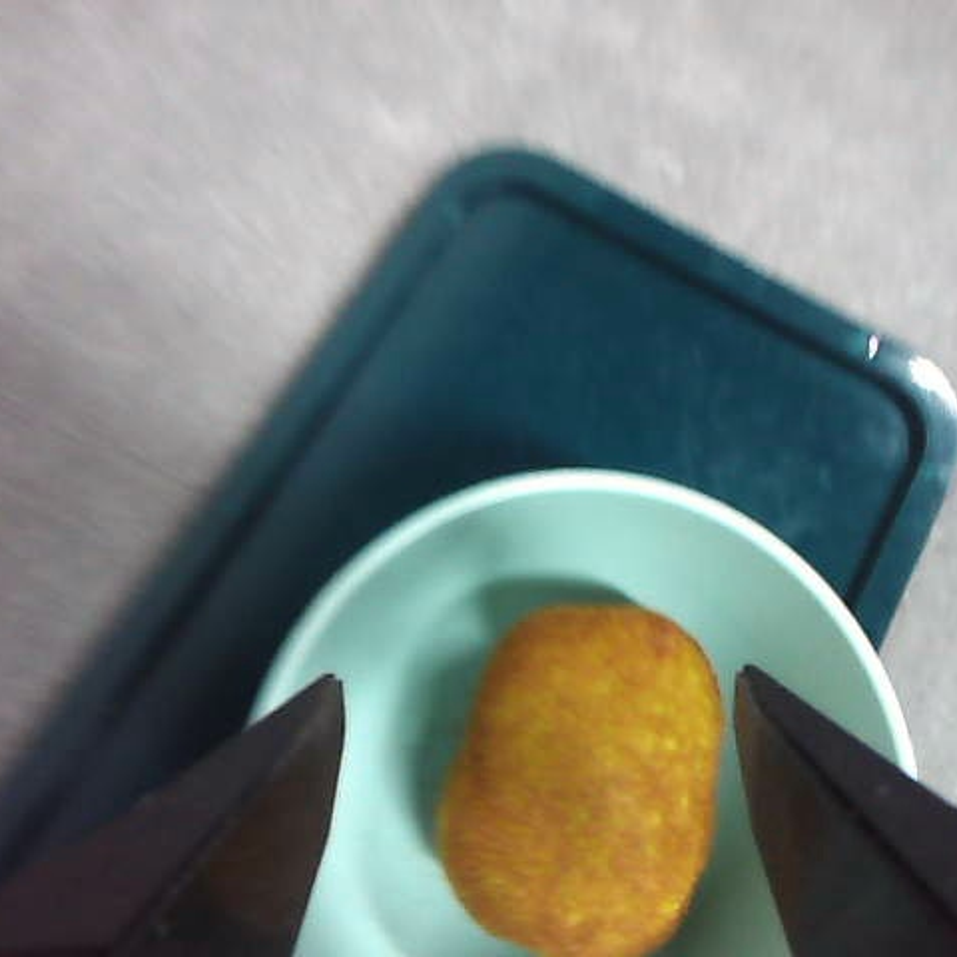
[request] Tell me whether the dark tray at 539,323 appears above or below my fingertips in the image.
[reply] Above
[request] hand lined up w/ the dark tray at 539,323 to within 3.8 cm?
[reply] Yes
